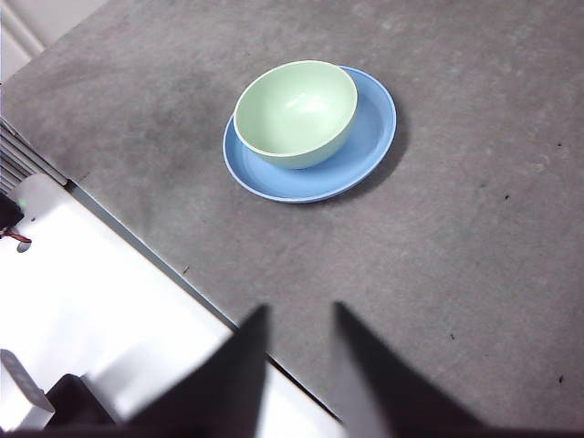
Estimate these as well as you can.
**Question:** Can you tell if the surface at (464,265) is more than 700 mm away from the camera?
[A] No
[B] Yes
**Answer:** [A] No

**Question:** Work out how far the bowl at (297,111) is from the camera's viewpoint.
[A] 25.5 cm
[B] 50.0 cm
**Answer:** [B] 50.0 cm

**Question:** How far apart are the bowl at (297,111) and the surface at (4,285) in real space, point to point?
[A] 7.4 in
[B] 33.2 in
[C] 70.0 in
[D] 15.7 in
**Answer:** [D] 15.7 in

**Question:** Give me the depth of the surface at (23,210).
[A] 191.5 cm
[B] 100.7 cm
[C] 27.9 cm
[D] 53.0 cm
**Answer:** [D] 53.0 cm

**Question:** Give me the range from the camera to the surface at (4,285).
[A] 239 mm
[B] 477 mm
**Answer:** [B] 477 mm

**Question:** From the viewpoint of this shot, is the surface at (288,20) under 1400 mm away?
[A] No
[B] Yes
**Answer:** [B] Yes

